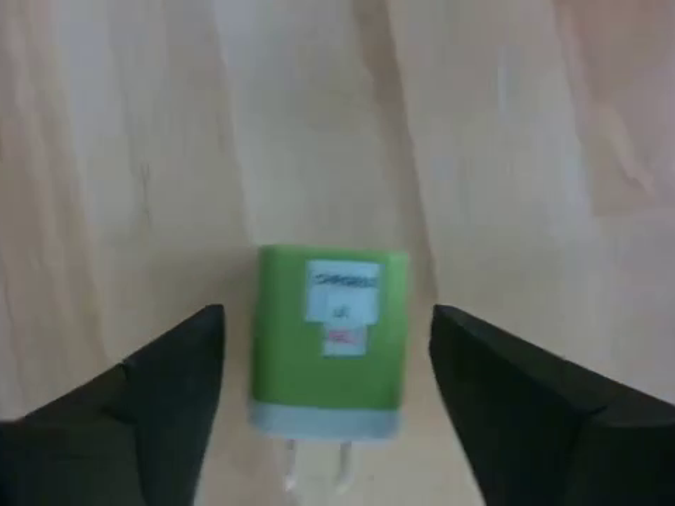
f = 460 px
camera to the point at <76, 235> distance pls
I need it in millimetres. Answer in a sentence.
=> The point at <76, 235> sits about 110mm away.
From the viewpoint of this shot, is the point at <90, 196> under 200mm away? Reply YES or NO.
=> YES
For this image, determine the depth of the point at <251, 304>. I need it in millimetres. Tell me briefly.
=> Close to 114mm.
What's the depth to the point at <248, 465> in millimetres? Tell me briefly.
=> Around 114mm.
